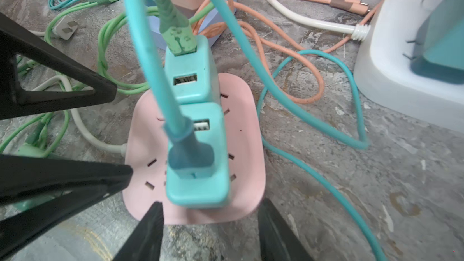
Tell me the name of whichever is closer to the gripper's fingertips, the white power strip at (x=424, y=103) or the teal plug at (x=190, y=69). the teal plug
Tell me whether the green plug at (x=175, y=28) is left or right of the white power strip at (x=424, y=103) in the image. left
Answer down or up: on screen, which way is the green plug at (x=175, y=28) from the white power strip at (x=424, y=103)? up
